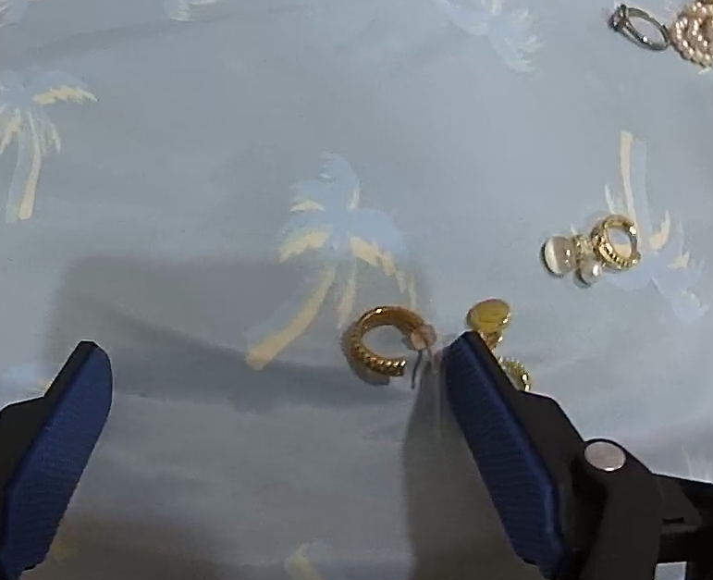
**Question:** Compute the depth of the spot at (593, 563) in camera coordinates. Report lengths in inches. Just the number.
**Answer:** 2.4

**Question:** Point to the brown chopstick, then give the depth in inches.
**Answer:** not in frame

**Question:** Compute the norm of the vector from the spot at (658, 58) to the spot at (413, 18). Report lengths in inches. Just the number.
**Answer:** 3.5

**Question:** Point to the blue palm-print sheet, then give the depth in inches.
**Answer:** (180, 166), 5.6 inches

